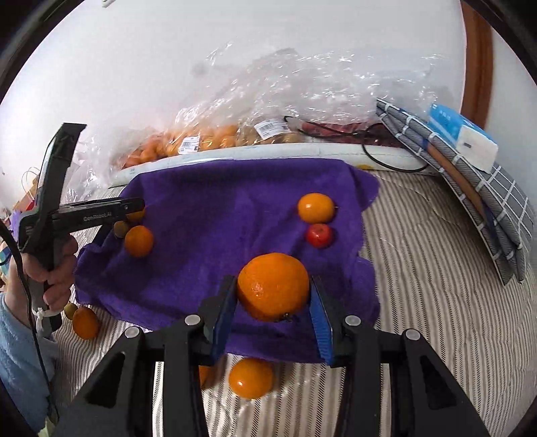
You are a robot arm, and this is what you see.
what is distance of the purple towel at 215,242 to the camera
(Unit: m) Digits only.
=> 0.217
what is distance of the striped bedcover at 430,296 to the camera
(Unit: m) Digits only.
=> 0.145
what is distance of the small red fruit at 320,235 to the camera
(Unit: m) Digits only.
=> 0.183
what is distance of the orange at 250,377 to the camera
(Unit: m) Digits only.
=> 0.111
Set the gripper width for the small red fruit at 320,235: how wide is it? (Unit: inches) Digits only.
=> 1.0
